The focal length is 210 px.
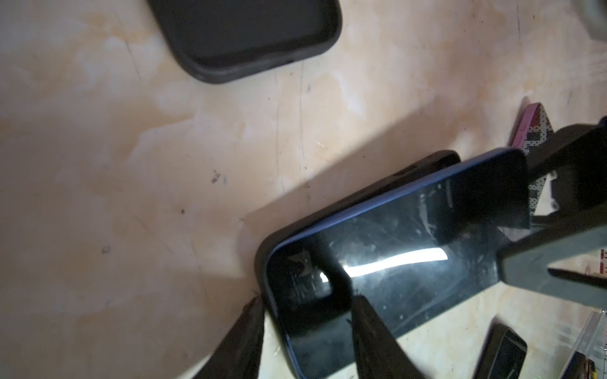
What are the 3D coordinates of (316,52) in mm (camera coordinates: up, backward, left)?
(58, -98, -4)

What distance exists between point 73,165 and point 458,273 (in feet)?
0.559

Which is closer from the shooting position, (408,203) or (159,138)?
(159,138)

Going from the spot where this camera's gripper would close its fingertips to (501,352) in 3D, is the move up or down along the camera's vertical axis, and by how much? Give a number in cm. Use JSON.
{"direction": "down", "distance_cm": 9.9}

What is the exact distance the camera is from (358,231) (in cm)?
9.6

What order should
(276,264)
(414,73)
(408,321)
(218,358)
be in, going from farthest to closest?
(414,73) → (408,321) → (276,264) → (218,358)

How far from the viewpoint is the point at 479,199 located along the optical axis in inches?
4.43

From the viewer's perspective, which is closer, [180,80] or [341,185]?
[180,80]

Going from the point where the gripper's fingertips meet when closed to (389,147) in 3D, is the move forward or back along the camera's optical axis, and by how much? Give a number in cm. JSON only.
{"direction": "forward", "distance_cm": 3.6}

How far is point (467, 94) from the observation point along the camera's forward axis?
0.543 feet

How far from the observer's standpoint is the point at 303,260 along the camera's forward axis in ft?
0.297

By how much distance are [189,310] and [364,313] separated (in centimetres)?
6.9

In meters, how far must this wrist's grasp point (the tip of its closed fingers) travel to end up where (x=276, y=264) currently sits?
0.026

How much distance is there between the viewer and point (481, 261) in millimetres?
120

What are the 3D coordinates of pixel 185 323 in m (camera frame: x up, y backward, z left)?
(-0.051, -0.085, 0.049)

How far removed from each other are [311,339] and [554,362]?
19.04 inches

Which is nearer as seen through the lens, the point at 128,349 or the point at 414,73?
the point at 128,349

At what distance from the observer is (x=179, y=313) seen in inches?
3.30

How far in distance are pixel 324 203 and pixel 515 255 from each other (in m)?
0.088

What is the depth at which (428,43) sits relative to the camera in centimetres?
14.0

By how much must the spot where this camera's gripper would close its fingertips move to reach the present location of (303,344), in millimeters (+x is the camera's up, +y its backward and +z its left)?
(-14, -1, 1)

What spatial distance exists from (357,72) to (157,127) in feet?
0.318

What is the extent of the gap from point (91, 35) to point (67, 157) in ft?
0.120

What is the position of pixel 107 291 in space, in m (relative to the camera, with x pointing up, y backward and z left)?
(-0.033, -0.073, 0.069)

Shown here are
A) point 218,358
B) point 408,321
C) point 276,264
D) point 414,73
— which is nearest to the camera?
point 218,358

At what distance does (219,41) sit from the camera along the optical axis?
0.081m

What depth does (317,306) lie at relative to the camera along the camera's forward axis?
94mm
